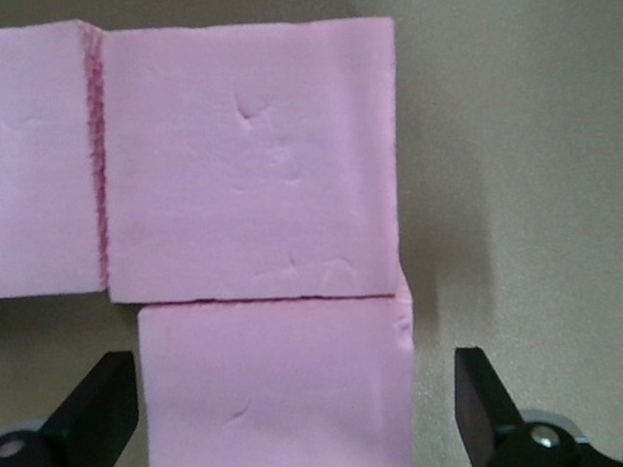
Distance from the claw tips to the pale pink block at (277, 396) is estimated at 5 centimeters.
